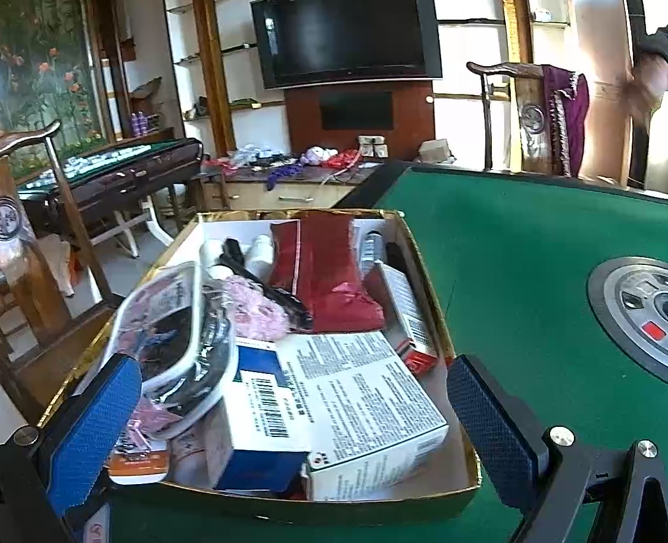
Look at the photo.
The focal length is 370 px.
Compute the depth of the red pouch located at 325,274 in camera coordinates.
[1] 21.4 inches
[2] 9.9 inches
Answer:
2
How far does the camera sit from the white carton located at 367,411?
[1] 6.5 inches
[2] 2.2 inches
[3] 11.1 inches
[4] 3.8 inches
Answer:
1
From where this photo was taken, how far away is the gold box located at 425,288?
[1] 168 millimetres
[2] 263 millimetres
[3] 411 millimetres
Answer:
2
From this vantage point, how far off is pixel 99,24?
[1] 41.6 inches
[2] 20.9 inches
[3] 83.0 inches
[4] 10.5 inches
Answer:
3
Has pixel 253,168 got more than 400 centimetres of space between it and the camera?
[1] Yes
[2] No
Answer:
2
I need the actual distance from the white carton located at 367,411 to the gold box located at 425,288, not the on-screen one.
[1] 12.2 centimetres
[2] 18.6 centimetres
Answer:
1
